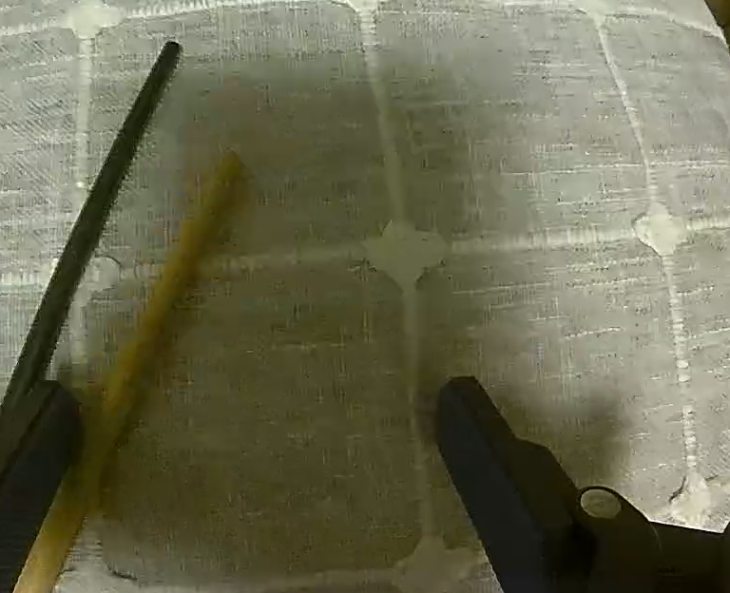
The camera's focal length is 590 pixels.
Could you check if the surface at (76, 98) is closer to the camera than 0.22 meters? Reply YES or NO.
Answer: YES
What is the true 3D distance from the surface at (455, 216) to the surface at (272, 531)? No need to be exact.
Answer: My estimate is 0.08 meters.
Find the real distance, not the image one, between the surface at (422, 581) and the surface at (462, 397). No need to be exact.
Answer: Roughly 0.04 meters in a straight line.
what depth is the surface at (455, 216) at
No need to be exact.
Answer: Depth: 0.13 meters.
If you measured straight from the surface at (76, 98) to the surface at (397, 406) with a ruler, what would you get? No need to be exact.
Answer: Straight line: 0.10 meters.
